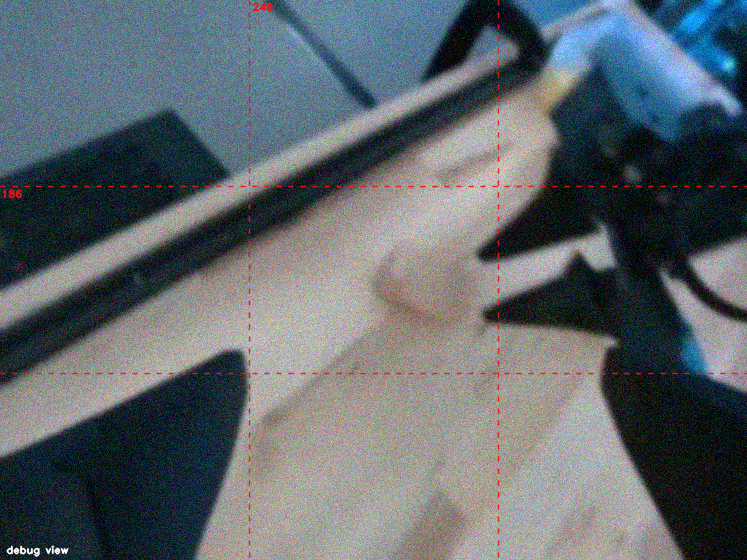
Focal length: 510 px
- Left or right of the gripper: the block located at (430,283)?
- right
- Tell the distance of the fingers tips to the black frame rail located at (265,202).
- approximately 25.0 centimeters
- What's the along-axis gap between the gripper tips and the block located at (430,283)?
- approximately 25.0 centimeters
